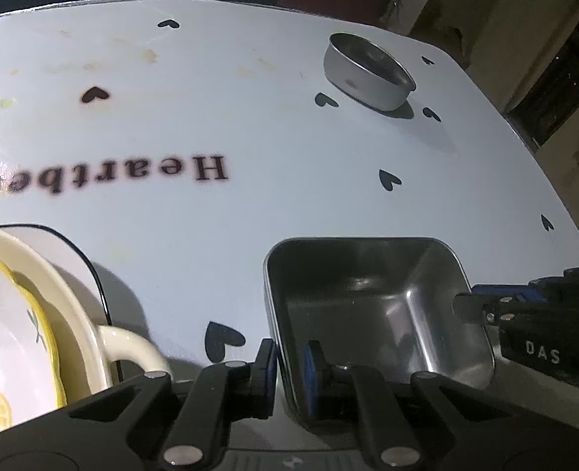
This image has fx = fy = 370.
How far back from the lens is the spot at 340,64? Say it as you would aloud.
Thirty-nine centimetres.
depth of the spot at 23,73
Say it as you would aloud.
Twenty-nine centimetres.
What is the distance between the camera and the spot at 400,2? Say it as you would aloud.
One hundred ninety-six centimetres.
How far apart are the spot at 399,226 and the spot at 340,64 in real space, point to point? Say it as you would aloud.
Twenty centimetres.
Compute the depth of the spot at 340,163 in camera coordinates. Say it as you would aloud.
Thirty-four centimetres.
